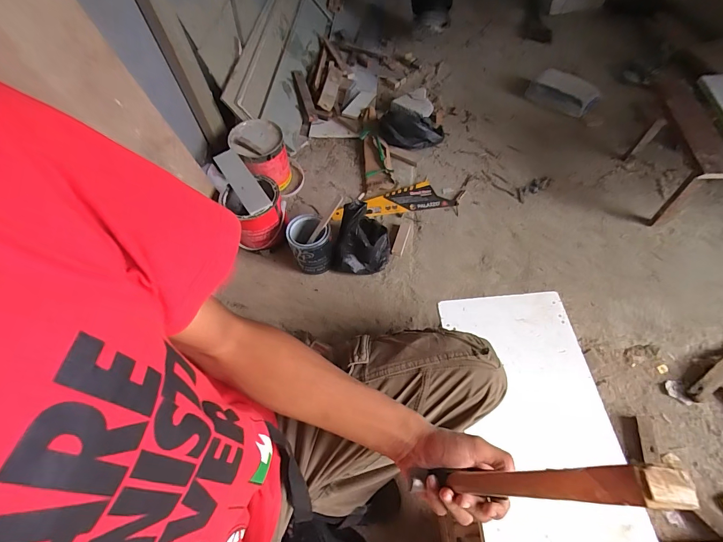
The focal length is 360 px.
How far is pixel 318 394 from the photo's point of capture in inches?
15.92

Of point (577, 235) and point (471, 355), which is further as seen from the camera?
point (577, 235)

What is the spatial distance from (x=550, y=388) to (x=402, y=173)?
76.2cm

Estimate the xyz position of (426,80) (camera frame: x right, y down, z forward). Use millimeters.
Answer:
(253, -747, 1425)

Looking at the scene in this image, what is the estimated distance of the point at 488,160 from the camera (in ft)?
3.83

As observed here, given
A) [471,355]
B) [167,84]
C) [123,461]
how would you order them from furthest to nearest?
[167,84], [471,355], [123,461]

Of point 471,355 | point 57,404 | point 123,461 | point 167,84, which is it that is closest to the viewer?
point 57,404

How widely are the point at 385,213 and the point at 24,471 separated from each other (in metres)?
0.97

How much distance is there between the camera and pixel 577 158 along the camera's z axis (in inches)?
45.04

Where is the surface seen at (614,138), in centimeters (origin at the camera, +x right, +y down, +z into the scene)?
(80.9, -42.3, 116.4)

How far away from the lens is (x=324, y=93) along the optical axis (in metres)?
1.26

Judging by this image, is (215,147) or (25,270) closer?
(25,270)

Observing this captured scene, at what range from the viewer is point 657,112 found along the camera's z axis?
1.18 m

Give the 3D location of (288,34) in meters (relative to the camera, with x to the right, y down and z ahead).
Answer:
(-0.273, -0.890, 1.371)

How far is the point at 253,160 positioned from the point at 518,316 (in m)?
0.78

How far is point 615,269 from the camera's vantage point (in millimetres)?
938

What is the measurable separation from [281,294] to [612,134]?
3.804 ft

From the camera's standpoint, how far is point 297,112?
1.26 m

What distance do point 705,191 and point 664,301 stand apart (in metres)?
0.43

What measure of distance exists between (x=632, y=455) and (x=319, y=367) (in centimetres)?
74.4

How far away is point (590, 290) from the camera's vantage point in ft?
2.98

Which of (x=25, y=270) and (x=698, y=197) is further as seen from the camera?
(x=698, y=197)

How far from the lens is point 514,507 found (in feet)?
1.64
